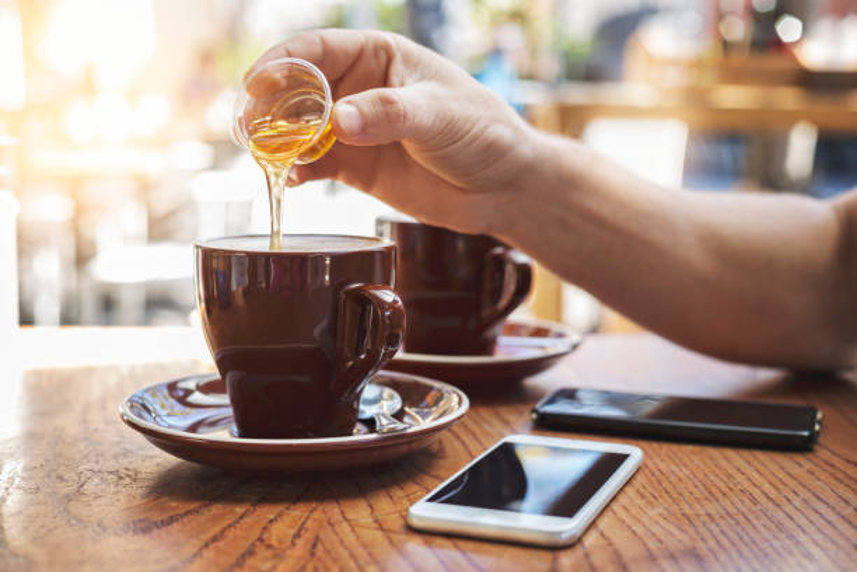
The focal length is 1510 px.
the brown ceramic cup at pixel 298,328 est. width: 9cm
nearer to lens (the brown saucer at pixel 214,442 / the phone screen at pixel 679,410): The brown saucer
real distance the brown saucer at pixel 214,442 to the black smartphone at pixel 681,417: 25cm
